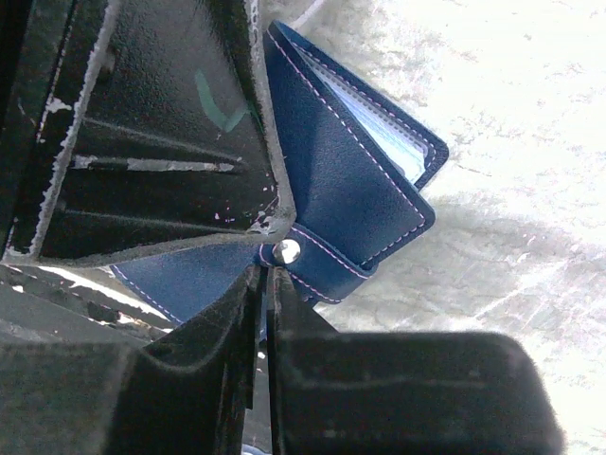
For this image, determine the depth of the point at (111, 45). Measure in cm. 6.9
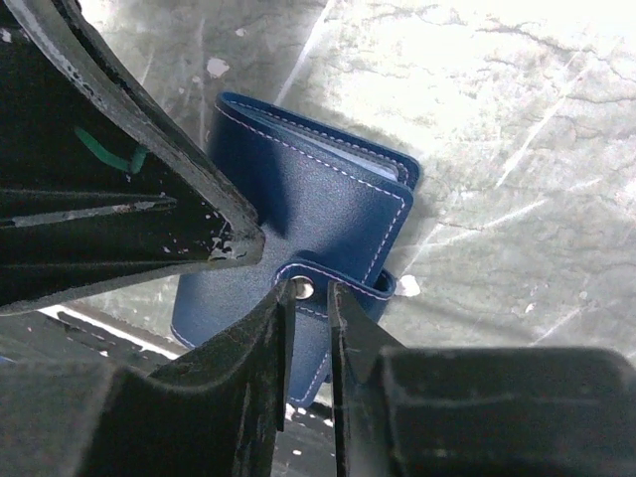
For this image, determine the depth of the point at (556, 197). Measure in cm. 13.4
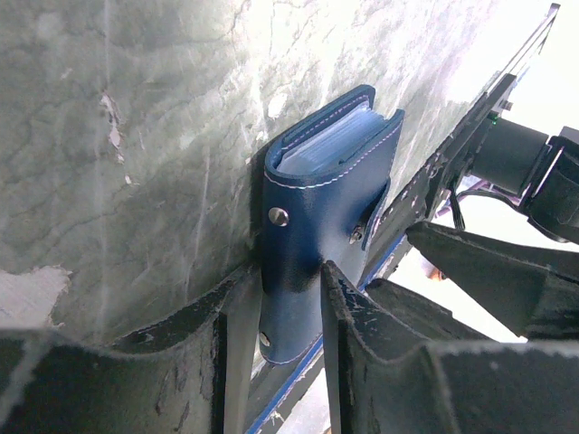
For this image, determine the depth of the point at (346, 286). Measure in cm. 11.1
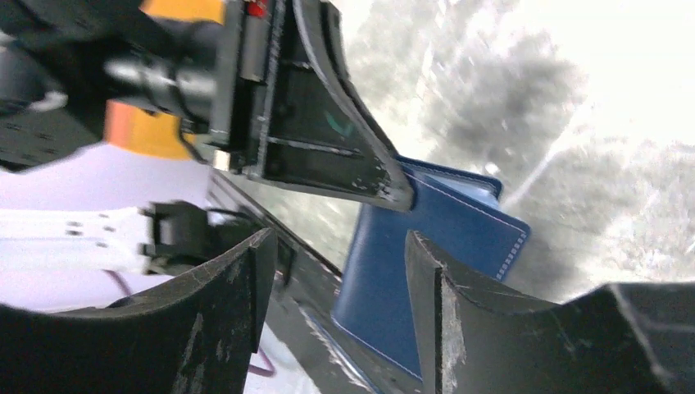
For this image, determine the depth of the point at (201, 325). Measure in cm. 7.7
